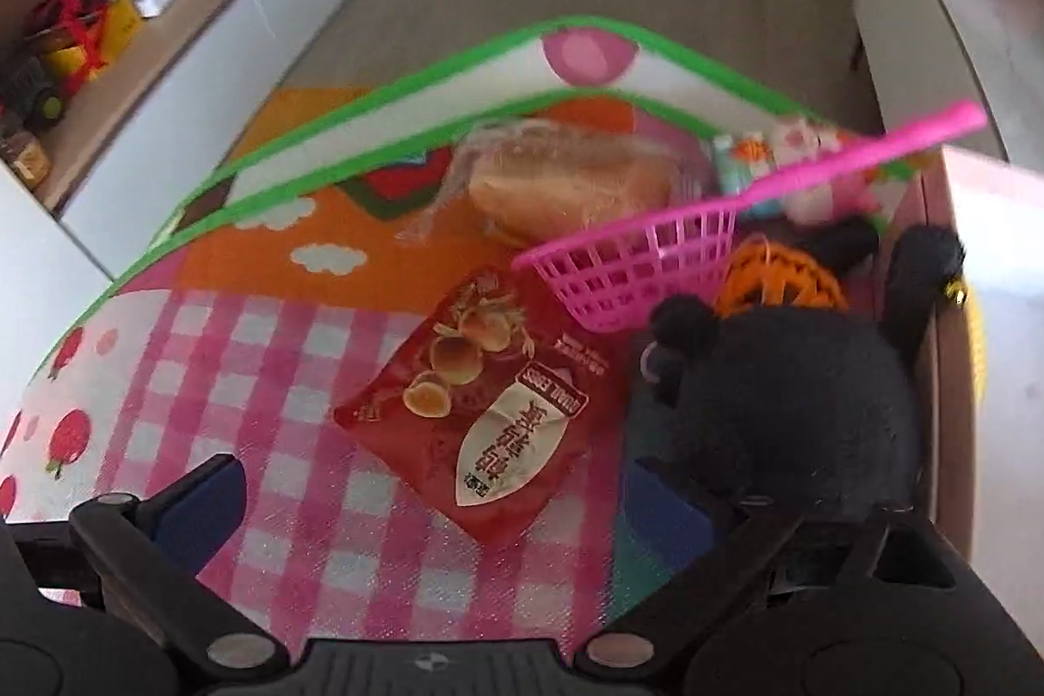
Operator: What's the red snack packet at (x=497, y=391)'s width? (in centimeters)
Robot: 7.5 cm.
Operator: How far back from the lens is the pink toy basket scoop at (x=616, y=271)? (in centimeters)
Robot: 18.9 cm.
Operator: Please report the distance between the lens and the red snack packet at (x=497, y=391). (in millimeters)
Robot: 199 mm.
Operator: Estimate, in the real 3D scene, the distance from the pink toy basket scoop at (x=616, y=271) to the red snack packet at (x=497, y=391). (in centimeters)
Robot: 5.2 cm.
